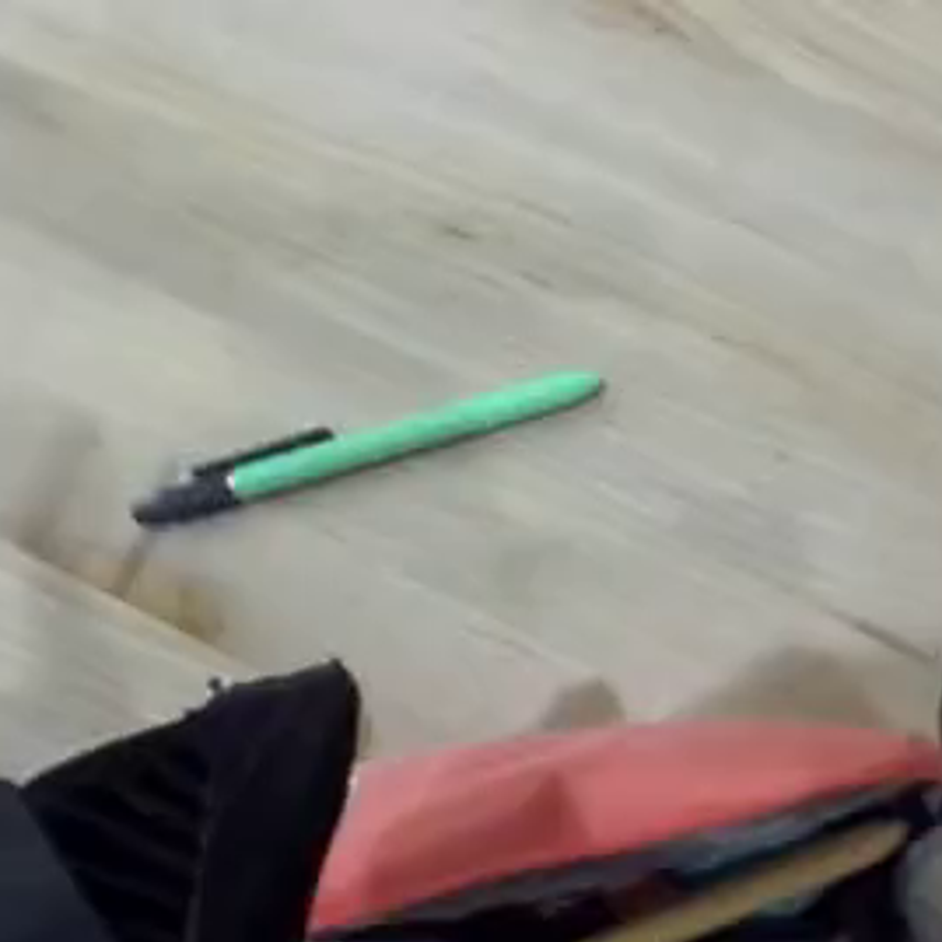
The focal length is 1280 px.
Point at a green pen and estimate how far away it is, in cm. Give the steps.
Location: (320, 453)
Opposite edges: (134, 510), (590, 375)
Apparent size = sqrt((590 - 134)^2 + (510 - 375)^2) = 476 px
Real size ≈ 14.3 cm
Depth = focal length * real size / apparent size = 1280 * 14.3 / 476 = 38.5 cm
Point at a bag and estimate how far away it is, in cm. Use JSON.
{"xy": [523, 835], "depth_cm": 29.3}
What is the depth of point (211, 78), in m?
0.406
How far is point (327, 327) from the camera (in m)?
0.393
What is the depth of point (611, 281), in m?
0.384
